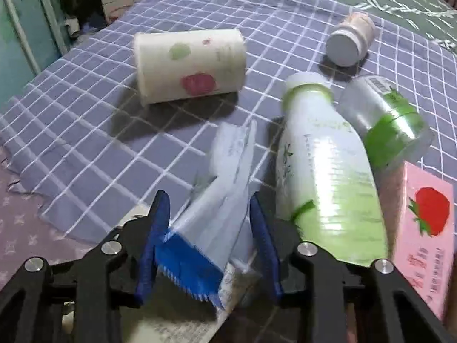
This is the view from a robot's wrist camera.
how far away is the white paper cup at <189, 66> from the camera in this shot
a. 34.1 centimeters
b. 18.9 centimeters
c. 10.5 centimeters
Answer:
b
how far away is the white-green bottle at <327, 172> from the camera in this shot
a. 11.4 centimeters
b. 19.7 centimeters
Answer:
a
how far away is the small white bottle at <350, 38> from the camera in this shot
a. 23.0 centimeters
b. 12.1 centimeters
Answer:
a
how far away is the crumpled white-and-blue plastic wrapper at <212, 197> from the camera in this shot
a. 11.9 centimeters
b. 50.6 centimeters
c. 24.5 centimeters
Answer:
a
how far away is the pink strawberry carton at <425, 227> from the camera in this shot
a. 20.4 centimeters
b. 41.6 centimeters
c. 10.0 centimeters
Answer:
c
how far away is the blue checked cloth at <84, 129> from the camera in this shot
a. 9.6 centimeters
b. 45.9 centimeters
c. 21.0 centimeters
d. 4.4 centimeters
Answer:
c
